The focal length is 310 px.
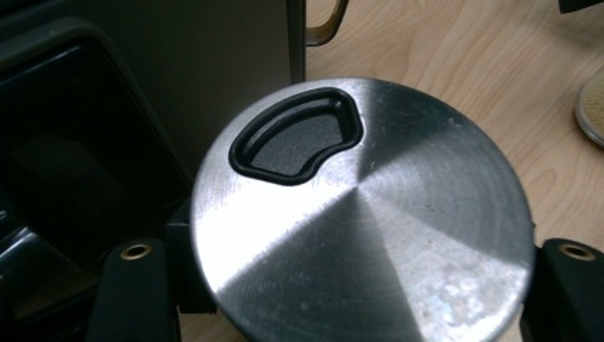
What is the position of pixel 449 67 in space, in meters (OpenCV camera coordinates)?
(0.109, -0.077, 0.228)

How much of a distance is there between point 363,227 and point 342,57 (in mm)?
197

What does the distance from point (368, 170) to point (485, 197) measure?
27 millimetres

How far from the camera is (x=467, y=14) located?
26.6 cm

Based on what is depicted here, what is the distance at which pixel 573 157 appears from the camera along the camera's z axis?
7.10 inches

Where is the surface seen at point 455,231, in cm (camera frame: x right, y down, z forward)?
(3.3, 1.3, 6.7)

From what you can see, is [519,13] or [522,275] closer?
[522,275]

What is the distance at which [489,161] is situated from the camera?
7.4 cm

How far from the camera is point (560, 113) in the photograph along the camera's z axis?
0.200m

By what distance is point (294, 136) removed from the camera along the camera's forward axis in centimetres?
8.2

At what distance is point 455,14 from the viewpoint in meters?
0.266

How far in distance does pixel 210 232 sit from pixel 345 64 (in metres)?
0.196

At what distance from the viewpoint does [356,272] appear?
64 mm

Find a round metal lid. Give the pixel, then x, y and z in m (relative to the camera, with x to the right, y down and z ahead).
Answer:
(363, 214), at (0.014, 0.010, 0.070)

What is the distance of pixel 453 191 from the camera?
0.234 ft

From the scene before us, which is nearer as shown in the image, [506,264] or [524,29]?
[506,264]
